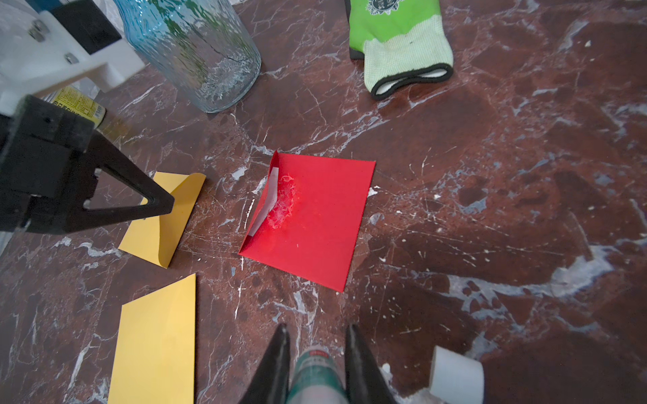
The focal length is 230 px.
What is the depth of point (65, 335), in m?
0.28
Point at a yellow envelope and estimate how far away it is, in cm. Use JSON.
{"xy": [151, 239], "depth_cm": 28.2}
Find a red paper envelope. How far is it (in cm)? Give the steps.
Position in the image: (304, 228)
Edges: (290, 273), (321, 157)
Size in pixels = √((321 - 290)² + (273 - 157)²) = 120 px
Actual size ≈ 10.8 cm
Distance from the camera = focal length · actual size / size in pixels = 230 · 10.8 / 120 = 20.7 cm
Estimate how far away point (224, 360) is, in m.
0.19
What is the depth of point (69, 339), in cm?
27.8
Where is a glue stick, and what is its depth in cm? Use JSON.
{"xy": [317, 388], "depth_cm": 6.4}
